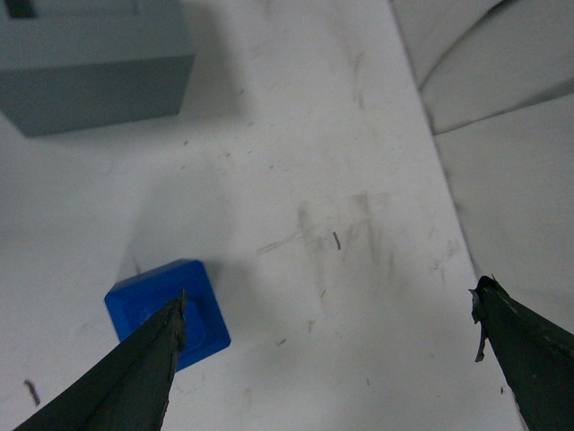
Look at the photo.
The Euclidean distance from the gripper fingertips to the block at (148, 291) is 9.0 centimeters.
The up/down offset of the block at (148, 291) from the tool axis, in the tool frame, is 3.7 centimeters down.
